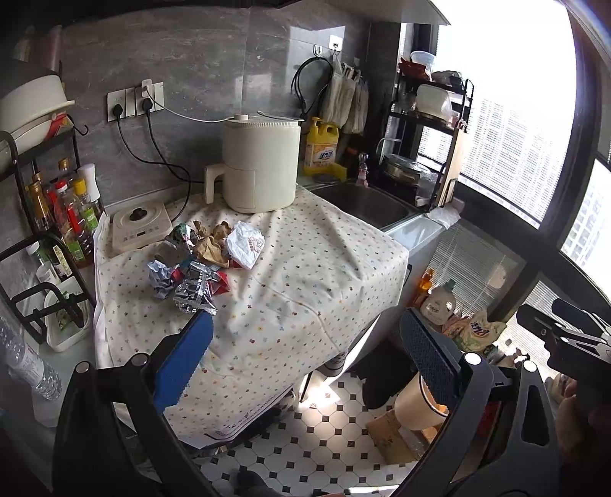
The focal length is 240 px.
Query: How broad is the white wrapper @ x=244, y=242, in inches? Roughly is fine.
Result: 3 inches
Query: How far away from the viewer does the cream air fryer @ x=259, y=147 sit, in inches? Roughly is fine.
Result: 21 inches
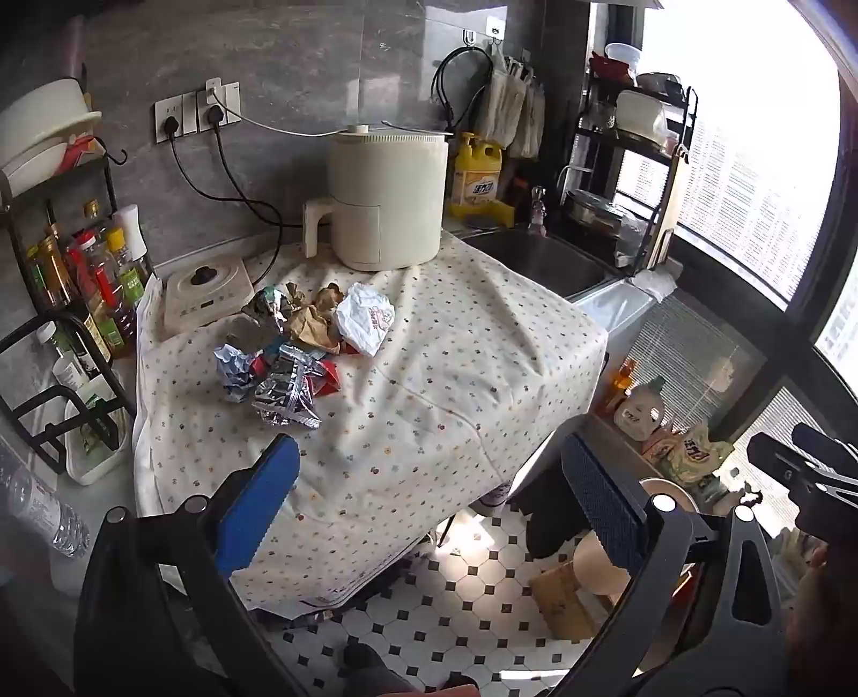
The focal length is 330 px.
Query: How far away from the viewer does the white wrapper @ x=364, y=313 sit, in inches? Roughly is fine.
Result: 17 inches
